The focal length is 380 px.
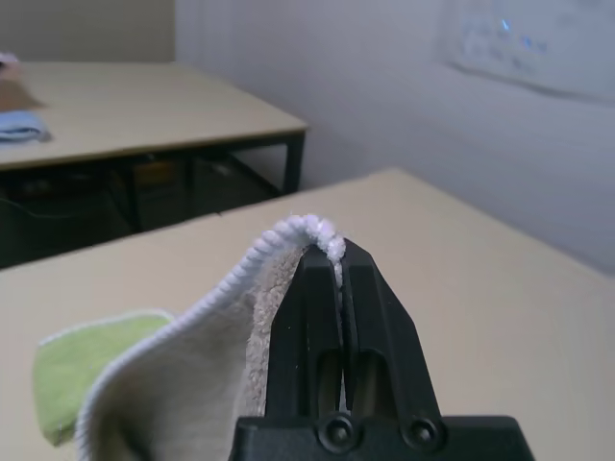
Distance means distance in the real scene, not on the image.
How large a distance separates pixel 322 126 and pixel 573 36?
3.168ft

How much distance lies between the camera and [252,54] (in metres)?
1.94

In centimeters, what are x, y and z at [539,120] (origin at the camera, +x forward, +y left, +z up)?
(102.4, -64.9, 30.0)

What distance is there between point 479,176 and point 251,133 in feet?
2.43

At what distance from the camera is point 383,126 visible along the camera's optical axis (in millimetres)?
1439

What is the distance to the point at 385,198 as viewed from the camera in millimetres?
905

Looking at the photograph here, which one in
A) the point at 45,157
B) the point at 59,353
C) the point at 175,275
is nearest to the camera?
the point at 59,353

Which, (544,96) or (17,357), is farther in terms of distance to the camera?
(544,96)

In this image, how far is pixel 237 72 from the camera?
207.1 cm

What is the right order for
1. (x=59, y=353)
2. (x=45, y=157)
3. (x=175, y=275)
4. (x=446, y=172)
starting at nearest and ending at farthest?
(x=59, y=353), (x=175, y=275), (x=45, y=157), (x=446, y=172)

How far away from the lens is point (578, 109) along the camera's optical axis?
0.95 meters

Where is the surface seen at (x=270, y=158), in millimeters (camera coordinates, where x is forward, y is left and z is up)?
(2110, 177, 397)

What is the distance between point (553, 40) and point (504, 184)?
15.36 inches

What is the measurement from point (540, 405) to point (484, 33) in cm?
102.7

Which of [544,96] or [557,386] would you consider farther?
[544,96]

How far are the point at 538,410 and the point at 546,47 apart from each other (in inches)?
36.79

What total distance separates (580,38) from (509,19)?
188mm

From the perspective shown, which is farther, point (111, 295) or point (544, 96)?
point (544, 96)

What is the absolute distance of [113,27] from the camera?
6.641 feet

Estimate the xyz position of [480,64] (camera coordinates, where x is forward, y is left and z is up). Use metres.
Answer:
(1.106, -0.527, 0.488)

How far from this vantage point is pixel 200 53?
7.521 ft

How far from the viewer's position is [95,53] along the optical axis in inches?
80.11

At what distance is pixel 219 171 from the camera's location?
2.46 m
